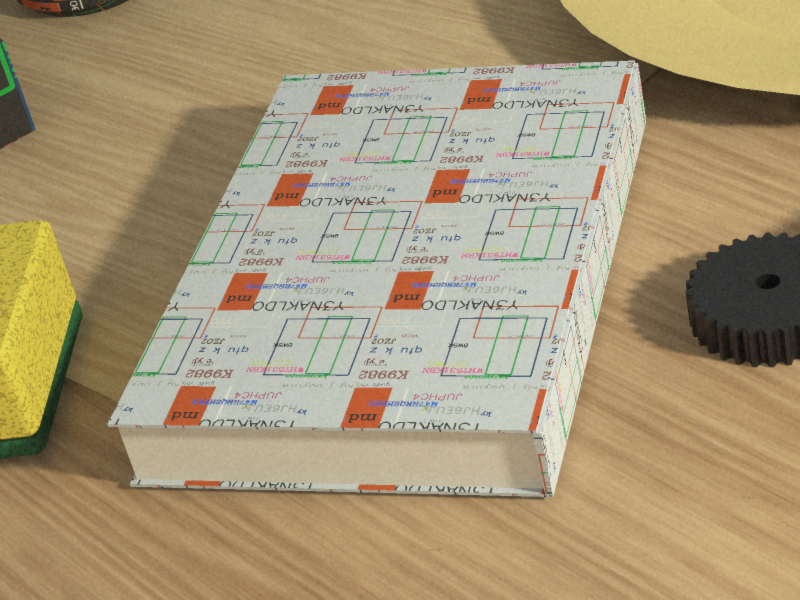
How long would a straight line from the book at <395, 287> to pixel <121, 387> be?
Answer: 0.090 metres.
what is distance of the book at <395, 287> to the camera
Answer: 0.560 metres.
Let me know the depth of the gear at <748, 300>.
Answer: 0.546 metres.
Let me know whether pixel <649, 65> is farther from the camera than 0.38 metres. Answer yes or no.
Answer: Yes.
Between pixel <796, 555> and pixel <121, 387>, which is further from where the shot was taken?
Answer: Pixel <121, 387>.
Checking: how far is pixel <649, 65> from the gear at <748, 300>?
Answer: 0.149 metres.
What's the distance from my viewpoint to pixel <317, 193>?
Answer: 0.606 metres.
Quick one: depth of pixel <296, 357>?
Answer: 0.543 metres.
